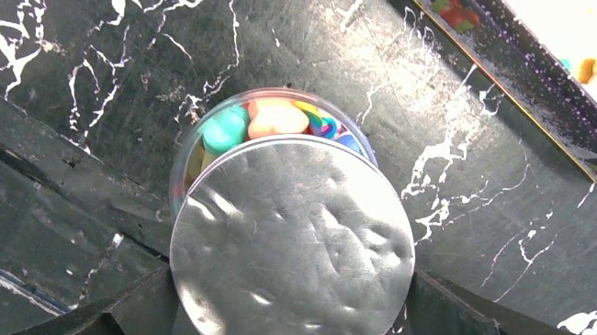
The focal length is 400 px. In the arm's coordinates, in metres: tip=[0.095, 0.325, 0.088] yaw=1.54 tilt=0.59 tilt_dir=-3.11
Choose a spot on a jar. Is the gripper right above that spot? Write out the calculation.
Jar: at (224, 124)
Where the gripper would land: (292, 275)
Offset right in the image ≈ -0.027 m
Offset up in the image ≈ 0.054 m
Image right, in the arm's axes = (cos(yaw), sin(yaw)) = (cos(1.54), sin(1.54)) = (0.031, 1.000)
Image up, in the arm's axes = (-sin(yaw), cos(yaw)) = (-1.000, 0.031)
Move = offset right × image right + offset up × image up = -0.027 × (0.031, 1.000) + 0.054 × (-1.000, 0.031) = (-0.055, -0.025) m
Target = tip + move = (0.095, 0.325) + (-0.055, -0.025) = (0.040, 0.300) m
Distance to move = √((-0.055)² + (-0.025)²) = 0.060 m
Lined up (within 0.02 m)? 0.060 ≥ 0.02, so no
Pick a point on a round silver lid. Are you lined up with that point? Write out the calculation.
Round silver lid: at (292, 261)
Where the gripper would land: (292, 275)
Offset right in the image ≈ 0.001 m
Offset up in the image ≈ 0.012 m
Image right, in the arm's axes = (cos(yaw), sin(yaw)) = (cos(1.54), sin(1.54)) = (0.031, 1.000)
Image up, in the arm's axes = (-sin(yaw), cos(yaw)) = (-1.000, 0.031)
Move = offset right × image right + offset up × image up = 0.001 × (0.031, 1.000) + 0.012 × (-1.000, 0.031) = (-0.012, 0.001) m
Target = tip + move = (0.095, 0.325) + (-0.012, 0.001) = (0.083, 0.326) m
Distance to move = √((-0.012)² + 0.001²) = 0.012 m
Lined up (within 0.02 m)? 0.012 < 0.02, so yes
